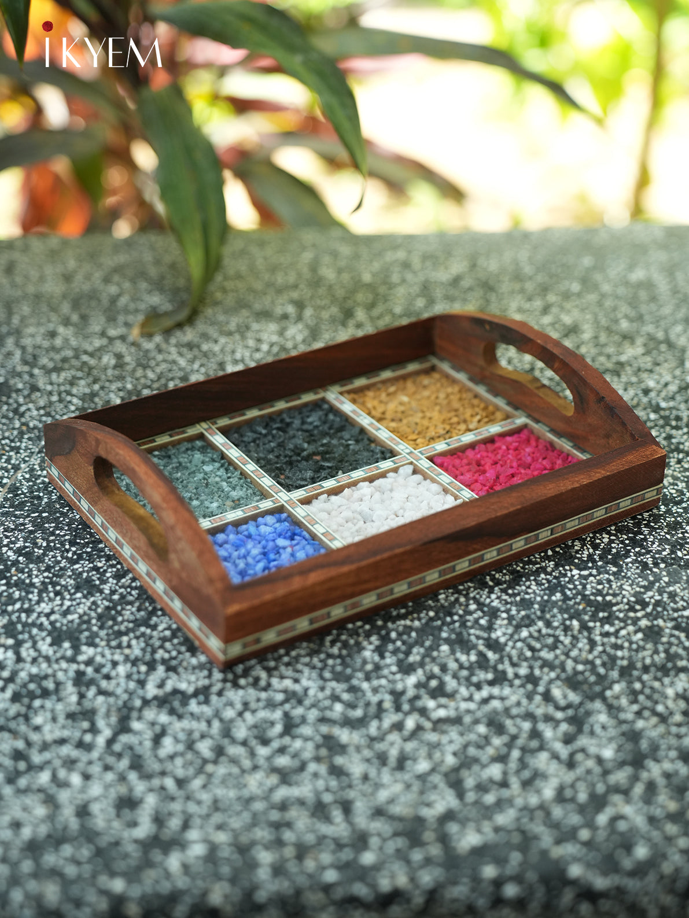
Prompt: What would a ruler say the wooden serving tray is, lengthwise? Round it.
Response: 0.31 m.

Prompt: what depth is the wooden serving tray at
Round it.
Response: 0.73 m.

